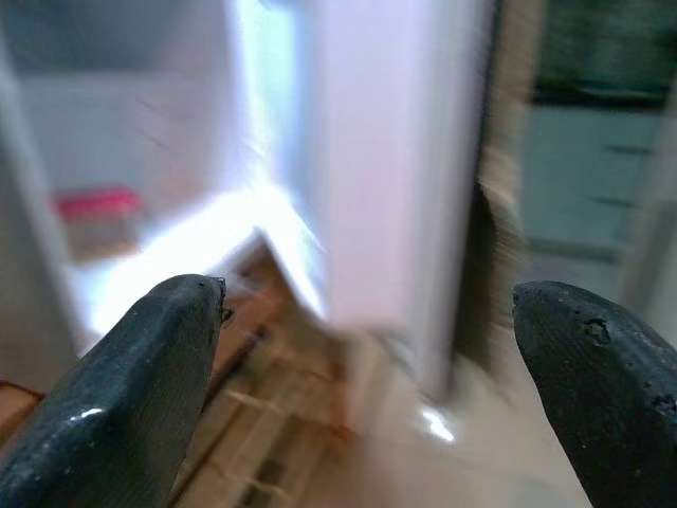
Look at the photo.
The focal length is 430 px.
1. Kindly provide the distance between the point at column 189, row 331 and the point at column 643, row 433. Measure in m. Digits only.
0.074
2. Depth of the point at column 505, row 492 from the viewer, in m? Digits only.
0.869
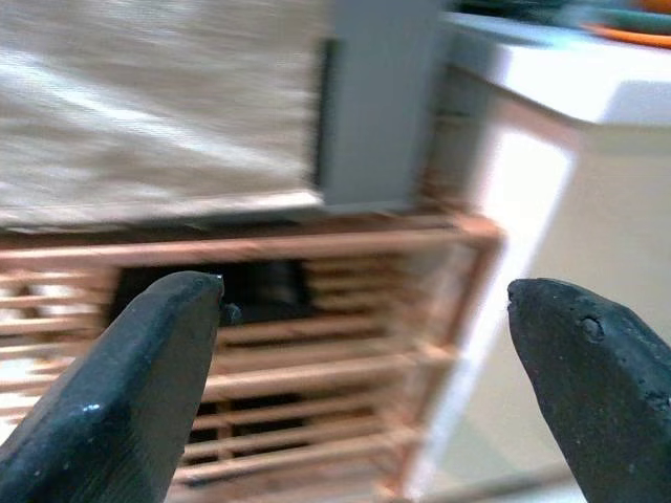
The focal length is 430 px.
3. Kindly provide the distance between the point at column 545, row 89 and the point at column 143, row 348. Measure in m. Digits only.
0.379
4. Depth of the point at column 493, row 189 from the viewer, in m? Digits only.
0.405
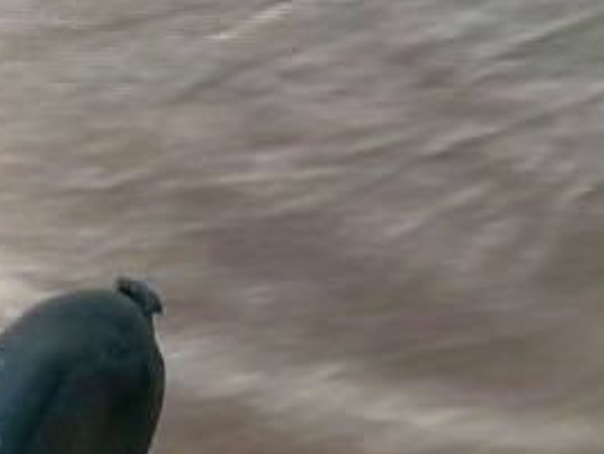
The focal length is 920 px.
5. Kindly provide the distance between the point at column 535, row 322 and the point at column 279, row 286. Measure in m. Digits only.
0.122
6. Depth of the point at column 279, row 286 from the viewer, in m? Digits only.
0.314
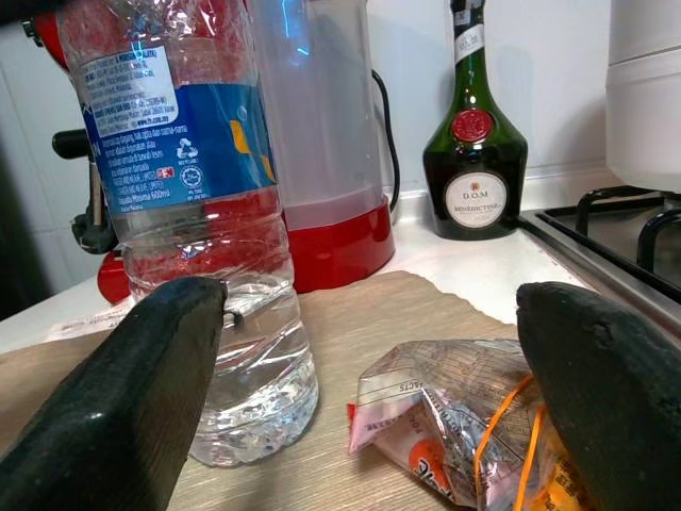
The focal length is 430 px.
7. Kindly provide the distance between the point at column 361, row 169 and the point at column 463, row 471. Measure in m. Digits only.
0.272
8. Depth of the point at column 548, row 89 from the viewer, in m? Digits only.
0.489
